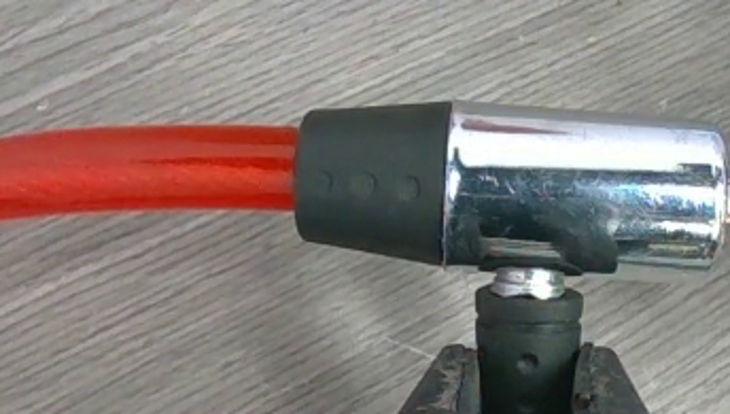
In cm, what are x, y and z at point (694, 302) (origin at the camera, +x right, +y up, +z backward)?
(7.9, -2.3, -20.9)

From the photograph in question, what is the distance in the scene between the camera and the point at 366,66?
0.211 m

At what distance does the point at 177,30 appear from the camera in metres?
0.207

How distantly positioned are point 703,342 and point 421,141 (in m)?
0.117

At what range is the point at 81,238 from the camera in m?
0.197

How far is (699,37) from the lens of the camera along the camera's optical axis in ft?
0.732

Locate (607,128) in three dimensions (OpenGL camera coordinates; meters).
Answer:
(0.034, 0.011, -0.124)

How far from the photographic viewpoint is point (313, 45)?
0.690ft

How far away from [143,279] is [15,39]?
0.055 metres

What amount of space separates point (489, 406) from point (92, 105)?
4.51 inches

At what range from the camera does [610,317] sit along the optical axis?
8.12 inches

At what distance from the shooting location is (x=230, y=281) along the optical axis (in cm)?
19.9

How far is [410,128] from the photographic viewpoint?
12.8 cm

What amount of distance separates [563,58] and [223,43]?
7.7 centimetres

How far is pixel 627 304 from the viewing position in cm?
20.7

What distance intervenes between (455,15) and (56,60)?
85 millimetres

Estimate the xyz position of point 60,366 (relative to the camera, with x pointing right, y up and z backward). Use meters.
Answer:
(-0.058, -0.032, -0.192)
